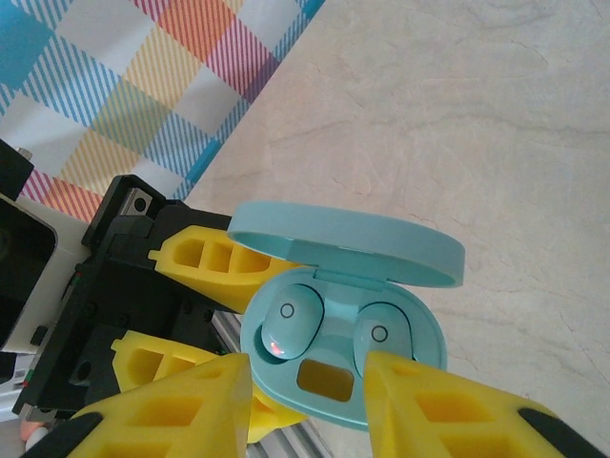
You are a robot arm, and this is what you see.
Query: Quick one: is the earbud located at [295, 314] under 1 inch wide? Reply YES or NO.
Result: YES.
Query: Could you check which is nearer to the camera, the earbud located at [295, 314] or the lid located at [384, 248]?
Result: The lid.
